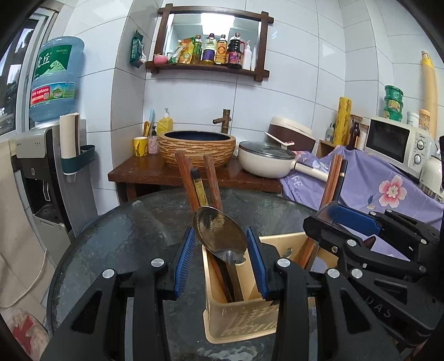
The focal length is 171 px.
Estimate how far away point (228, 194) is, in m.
0.598
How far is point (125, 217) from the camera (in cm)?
40.1
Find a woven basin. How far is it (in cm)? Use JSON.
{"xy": [197, 147], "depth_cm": 66.9}
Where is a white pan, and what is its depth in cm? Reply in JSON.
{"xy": [263, 161], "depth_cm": 70.6}
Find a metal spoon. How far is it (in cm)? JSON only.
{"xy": [219, 231], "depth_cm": 13.4}
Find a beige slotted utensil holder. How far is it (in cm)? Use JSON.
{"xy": [238, 319], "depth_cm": 11.4}
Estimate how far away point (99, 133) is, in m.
0.622
